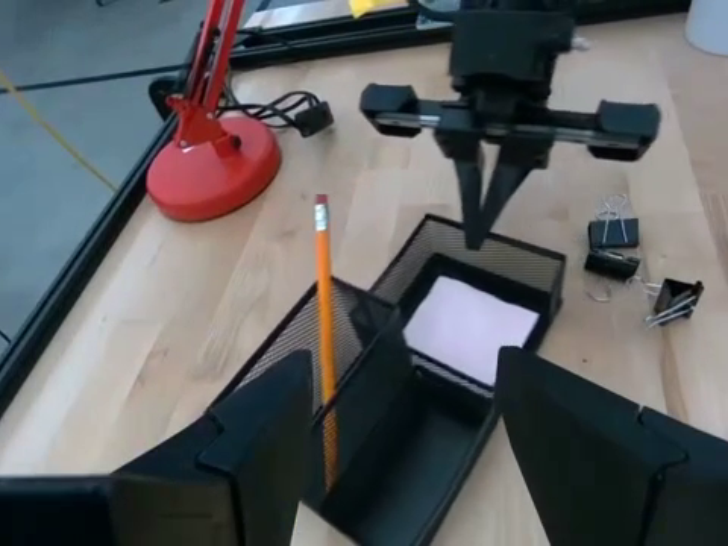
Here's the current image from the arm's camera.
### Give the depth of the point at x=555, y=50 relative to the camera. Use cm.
approximately 26.8cm

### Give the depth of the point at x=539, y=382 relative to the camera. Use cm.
approximately 8.6cm

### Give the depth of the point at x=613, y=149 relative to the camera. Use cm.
approximately 31.4cm

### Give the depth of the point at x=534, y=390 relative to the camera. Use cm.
approximately 8.7cm

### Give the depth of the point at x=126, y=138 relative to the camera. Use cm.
approximately 229.2cm

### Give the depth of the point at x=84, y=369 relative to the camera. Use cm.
approximately 40.1cm

